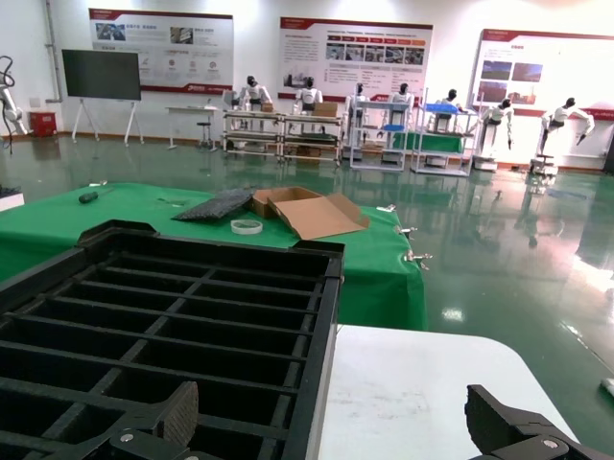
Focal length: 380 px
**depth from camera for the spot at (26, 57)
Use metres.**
That's 6.90 m.

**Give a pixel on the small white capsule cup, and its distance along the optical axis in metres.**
No small white capsule cup in view, so I can't say.

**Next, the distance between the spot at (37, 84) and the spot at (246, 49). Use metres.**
4.16 m

